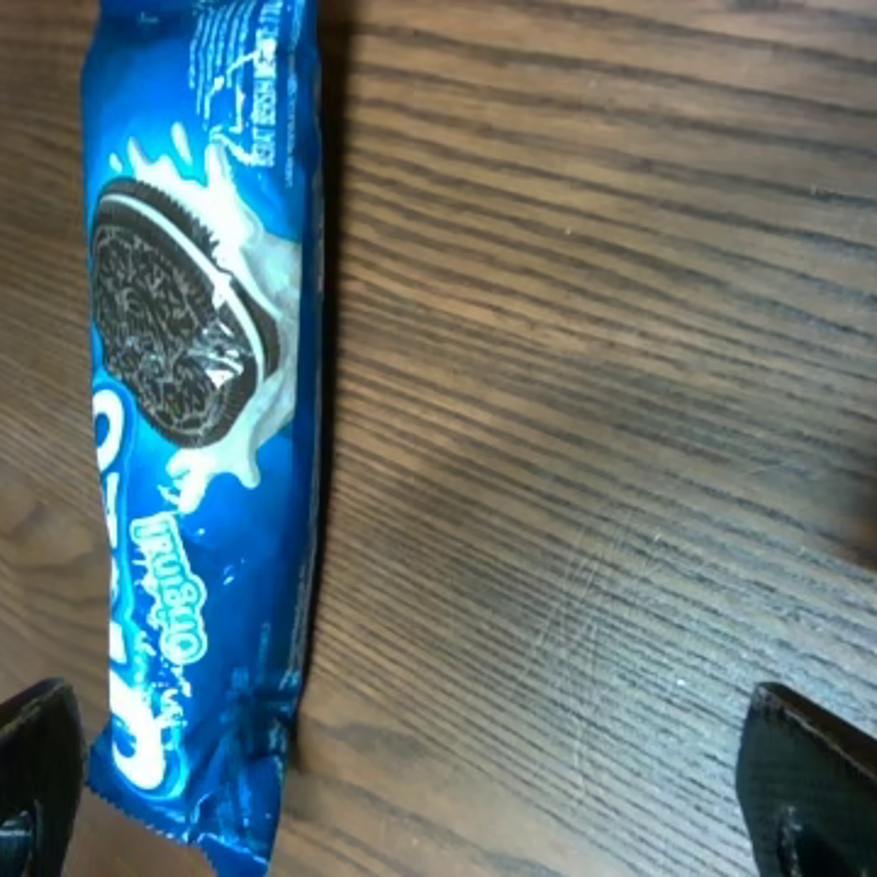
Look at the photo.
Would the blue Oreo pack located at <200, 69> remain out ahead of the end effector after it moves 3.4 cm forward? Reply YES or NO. YES.
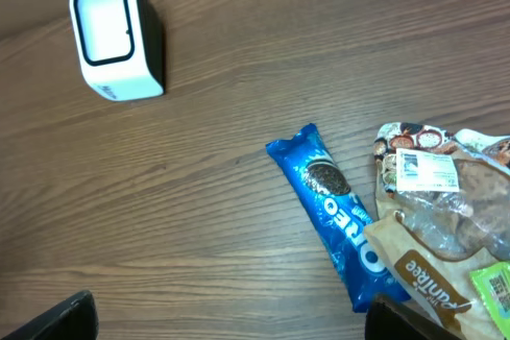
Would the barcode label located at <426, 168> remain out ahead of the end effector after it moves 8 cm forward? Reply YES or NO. YES.
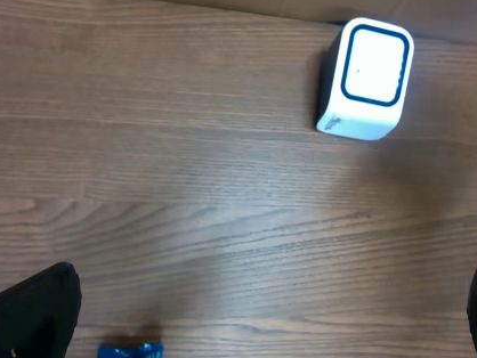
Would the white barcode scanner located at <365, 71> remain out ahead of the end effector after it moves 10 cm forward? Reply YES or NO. YES.
